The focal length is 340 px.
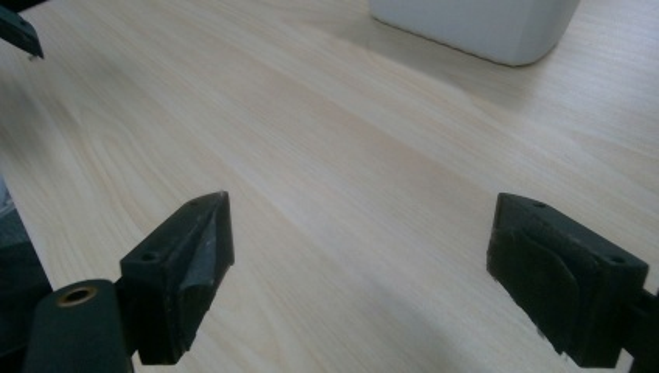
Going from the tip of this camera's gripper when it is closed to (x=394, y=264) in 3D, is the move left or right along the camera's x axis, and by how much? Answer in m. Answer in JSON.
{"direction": "right", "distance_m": 0.022}

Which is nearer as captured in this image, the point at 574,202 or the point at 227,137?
the point at 574,202

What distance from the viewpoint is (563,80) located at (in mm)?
219

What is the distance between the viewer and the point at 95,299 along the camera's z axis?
60mm

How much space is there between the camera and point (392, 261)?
0.162 meters

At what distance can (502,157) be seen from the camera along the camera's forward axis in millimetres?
189

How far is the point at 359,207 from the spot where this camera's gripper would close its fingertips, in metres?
0.070

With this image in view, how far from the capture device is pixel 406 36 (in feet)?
0.873

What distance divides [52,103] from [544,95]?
1.196 ft

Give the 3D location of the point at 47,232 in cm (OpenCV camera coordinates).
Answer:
(-16.5, 2.7, 19.6)

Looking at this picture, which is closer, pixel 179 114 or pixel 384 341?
pixel 384 341

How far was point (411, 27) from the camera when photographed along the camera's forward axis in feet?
0.851

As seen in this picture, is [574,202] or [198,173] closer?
[574,202]

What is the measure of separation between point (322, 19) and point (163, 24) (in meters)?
0.157

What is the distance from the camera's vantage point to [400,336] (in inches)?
5.65

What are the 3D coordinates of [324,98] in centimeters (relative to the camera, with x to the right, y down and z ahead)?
(-0.3, -6.1, 23.4)

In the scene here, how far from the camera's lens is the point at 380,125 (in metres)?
0.214

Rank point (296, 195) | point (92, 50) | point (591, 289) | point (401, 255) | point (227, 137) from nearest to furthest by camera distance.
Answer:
point (591, 289) → point (401, 255) → point (296, 195) → point (227, 137) → point (92, 50)

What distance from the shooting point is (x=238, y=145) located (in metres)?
0.219

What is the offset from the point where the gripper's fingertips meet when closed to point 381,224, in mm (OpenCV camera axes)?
(18, 13, 62)

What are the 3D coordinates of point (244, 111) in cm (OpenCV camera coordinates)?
(-5.9, -5.3, 23.7)

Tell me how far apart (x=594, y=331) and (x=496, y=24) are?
203 millimetres

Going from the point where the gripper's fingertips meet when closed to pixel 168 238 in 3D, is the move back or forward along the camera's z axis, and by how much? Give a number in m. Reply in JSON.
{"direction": "back", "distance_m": 0.040}

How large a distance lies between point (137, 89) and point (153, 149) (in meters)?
0.076

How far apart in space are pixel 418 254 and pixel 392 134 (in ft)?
0.260

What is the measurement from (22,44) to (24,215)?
11.6 centimetres

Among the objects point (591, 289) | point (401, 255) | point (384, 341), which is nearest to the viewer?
point (591, 289)
